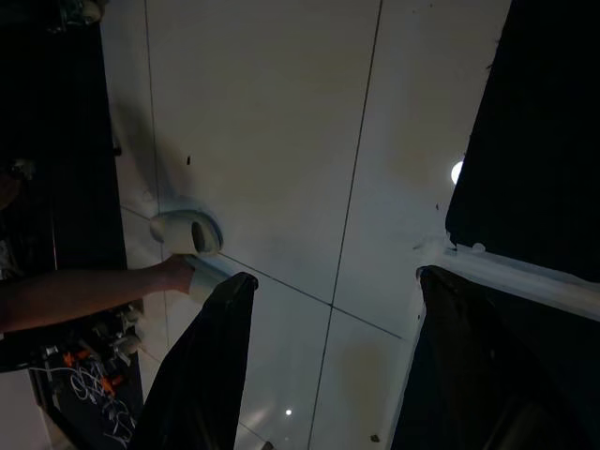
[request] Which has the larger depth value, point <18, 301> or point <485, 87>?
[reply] Point <18, 301>
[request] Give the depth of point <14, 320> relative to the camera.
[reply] About 1004 mm
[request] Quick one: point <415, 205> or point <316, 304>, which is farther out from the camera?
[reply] Point <316, 304>
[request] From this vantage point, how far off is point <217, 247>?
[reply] About 1117 mm
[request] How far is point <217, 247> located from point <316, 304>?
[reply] About 345 mm
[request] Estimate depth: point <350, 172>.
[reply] About 808 mm
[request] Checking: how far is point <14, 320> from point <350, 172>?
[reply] About 961 mm
